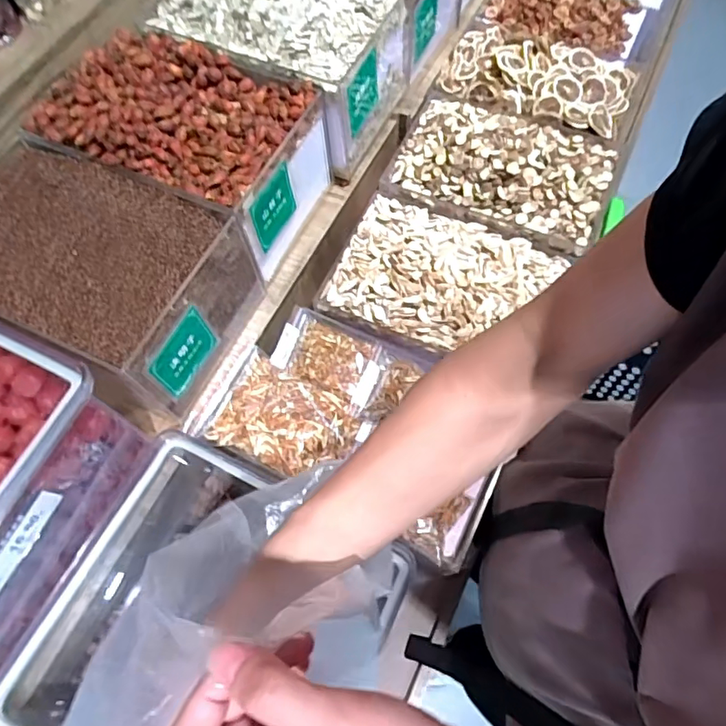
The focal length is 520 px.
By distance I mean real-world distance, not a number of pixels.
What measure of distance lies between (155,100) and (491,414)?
1.795 feet

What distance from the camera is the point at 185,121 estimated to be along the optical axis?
0.605 m

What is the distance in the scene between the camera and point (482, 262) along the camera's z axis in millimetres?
663

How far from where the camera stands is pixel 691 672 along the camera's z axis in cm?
25.5

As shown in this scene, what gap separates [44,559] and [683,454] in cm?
52.1

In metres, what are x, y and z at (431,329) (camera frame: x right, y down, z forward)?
(0.084, -0.041, 0.635)

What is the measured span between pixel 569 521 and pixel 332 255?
50.2cm

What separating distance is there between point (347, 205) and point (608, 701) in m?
0.633

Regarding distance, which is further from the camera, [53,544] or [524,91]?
[524,91]

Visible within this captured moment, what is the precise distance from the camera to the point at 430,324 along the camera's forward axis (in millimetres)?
635

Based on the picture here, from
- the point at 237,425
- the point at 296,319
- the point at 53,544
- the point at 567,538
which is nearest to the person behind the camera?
the point at 567,538

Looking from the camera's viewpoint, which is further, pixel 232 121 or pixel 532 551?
pixel 232 121

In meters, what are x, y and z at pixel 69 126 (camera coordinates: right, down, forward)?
(-0.329, -0.265, 0.580)

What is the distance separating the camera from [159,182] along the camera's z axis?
56.4 cm

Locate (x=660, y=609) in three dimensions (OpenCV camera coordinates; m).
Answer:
(0.162, 0.134, 0.282)

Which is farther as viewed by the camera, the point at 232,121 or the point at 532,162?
the point at 532,162

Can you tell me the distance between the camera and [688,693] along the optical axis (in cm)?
25.4

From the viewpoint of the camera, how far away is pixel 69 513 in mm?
484

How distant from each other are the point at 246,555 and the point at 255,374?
28.8cm

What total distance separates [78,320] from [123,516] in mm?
217

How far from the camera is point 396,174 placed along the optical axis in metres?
0.742

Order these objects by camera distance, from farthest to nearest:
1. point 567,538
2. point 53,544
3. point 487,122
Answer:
point 487,122
point 53,544
point 567,538

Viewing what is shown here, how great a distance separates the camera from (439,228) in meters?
0.697
